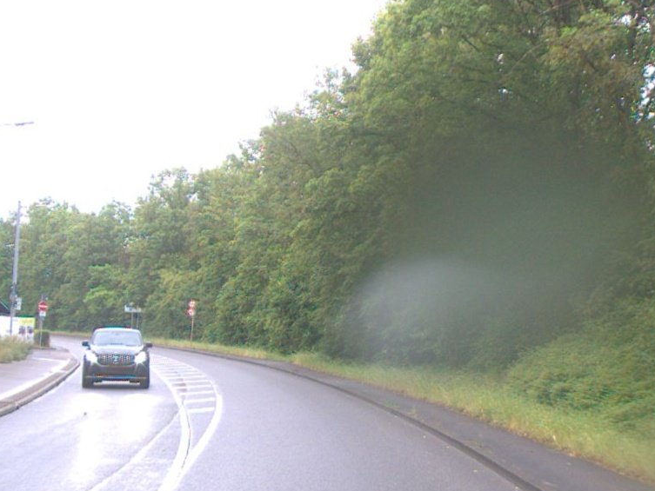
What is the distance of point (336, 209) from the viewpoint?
59900 millimetres

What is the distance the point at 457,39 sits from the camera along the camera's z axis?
40.8 m

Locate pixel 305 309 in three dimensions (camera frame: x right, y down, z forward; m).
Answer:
(-1.04, 2.96, 67.87)

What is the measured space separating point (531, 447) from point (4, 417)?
11.2 meters

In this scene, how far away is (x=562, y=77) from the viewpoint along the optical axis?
3416 cm

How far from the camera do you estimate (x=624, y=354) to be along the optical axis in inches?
975

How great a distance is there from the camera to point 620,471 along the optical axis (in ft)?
51.4

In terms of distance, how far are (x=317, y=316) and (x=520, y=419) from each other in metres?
39.2

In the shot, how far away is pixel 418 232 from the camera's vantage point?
149ft

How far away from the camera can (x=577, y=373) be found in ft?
86.2

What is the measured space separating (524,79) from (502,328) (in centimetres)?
877

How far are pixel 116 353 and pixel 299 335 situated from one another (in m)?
36.7

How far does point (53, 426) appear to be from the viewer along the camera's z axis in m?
23.9

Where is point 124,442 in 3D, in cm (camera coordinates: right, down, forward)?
(-294, 273, 2030)

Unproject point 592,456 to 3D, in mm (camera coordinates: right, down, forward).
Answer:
(3377, 2559, 17657)

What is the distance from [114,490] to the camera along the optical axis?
46.2ft

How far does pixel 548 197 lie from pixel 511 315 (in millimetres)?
3720
